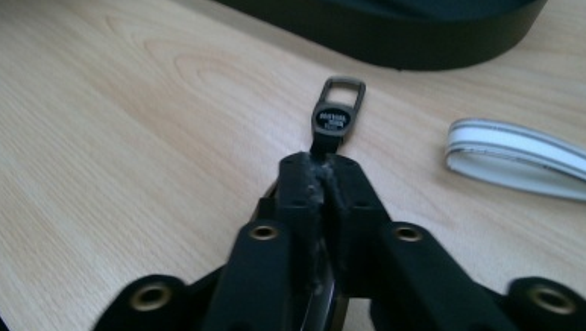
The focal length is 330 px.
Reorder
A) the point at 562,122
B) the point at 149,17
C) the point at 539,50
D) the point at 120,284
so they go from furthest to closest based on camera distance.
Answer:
the point at 149,17 → the point at 539,50 → the point at 562,122 → the point at 120,284

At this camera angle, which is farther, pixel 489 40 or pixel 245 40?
pixel 245 40

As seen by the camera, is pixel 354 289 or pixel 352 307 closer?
pixel 354 289

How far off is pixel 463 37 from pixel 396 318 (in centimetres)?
14.9

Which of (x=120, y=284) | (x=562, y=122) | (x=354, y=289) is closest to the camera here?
(x=354, y=289)

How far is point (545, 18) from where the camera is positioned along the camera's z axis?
0.200 m

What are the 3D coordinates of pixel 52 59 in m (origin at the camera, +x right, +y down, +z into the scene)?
(-0.151, -0.066, 0.205)

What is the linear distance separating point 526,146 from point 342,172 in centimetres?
8.1

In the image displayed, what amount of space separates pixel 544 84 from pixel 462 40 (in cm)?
5.1

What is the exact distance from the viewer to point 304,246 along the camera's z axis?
80 millimetres

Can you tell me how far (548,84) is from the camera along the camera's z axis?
0.170 m

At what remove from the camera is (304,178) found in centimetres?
9.4

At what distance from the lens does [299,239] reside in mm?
80

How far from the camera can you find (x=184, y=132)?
0.165 m

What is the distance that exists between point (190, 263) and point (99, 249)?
0.129 feet

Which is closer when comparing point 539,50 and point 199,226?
point 199,226

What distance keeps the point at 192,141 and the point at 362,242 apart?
4.36 inches

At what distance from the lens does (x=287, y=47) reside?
0.650ft

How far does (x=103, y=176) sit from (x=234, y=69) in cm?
9.0

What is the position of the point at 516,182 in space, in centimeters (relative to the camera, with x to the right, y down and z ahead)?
(9.0, 0.7, 13.2)

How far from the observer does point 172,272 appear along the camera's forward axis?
0.411 feet

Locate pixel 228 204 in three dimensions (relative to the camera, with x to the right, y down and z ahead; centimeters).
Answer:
(-2.8, 1.7, 14.1)

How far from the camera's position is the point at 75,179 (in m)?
0.152
